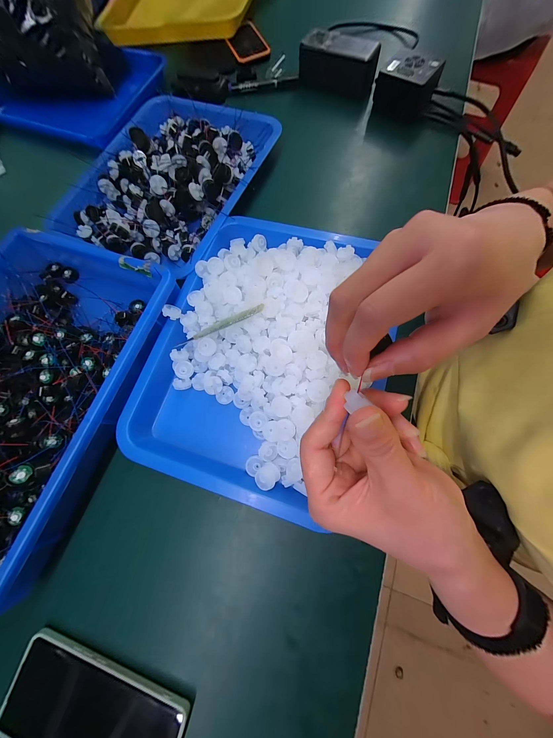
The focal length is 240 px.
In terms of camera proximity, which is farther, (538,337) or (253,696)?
(253,696)

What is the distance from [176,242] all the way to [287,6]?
0.707 meters

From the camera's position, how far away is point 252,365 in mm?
268

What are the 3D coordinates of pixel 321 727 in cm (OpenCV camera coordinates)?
(3.7, 29.3, 20.0)

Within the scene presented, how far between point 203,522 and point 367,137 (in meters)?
0.610

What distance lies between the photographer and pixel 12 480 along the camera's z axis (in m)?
0.228

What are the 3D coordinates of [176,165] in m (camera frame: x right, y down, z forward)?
(-0.136, -0.276, 0.330)

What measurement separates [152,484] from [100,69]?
72.2cm

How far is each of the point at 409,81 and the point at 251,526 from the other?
641 mm

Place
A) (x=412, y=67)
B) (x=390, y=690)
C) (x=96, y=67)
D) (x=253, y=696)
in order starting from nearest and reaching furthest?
(x=253, y=696) → (x=412, y=67) → (x=96, y=67) → (x=390, y=690)

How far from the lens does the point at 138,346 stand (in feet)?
0.878

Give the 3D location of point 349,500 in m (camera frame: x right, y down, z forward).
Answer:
(0.040, 0.071, 0.132)

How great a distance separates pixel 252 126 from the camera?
38.6 centimetres

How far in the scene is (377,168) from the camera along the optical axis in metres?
0.384

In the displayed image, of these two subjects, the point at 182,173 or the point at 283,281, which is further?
the point at 182,173

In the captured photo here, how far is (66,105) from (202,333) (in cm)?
57.7

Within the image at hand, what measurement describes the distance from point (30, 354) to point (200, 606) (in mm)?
326

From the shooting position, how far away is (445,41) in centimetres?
66.2

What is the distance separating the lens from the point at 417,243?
0.336 ft

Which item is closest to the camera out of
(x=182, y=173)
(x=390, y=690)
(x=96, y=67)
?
(x=182, y=173)

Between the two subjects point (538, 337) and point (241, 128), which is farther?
point (241, 128)

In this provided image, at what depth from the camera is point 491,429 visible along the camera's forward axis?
7.74 inches

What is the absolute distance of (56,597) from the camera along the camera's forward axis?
243mm
